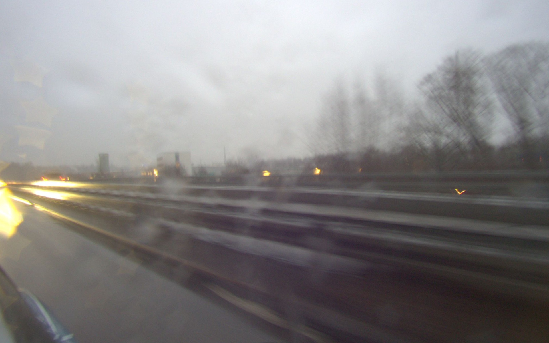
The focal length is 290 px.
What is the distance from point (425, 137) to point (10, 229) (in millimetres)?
21920

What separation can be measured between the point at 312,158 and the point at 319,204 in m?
19.0

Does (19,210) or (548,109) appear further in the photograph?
(548,109)

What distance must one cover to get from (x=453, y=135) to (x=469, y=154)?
102 inches

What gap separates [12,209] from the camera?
13.8 m

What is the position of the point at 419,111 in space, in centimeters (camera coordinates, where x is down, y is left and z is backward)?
(-402, -1048, -2010)

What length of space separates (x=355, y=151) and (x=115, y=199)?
1850cm

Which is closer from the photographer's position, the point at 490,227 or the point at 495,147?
the point at 490,227

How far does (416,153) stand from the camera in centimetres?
2025

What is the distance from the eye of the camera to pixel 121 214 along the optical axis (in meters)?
9.16

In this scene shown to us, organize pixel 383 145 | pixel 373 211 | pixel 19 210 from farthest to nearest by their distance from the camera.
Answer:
pixel 383 145, pixel 19 210, pixel 373 211

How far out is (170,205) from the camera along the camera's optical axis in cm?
737

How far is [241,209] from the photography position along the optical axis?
11.7 m

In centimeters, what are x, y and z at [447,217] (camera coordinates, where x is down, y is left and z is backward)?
(45, -176, -283)

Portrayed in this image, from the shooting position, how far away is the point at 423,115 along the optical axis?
19.8 m

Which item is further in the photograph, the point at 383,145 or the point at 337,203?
the point at 383,145

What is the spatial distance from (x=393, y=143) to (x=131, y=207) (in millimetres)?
18663

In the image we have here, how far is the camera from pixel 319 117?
22.9 m

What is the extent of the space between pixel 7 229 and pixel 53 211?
4.37 metres

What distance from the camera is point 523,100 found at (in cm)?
2553

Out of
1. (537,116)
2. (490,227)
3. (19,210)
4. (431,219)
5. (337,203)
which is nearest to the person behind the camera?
(490,227)

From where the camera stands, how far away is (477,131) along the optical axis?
29014mm

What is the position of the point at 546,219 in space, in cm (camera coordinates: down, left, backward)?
(39, -224, -232)
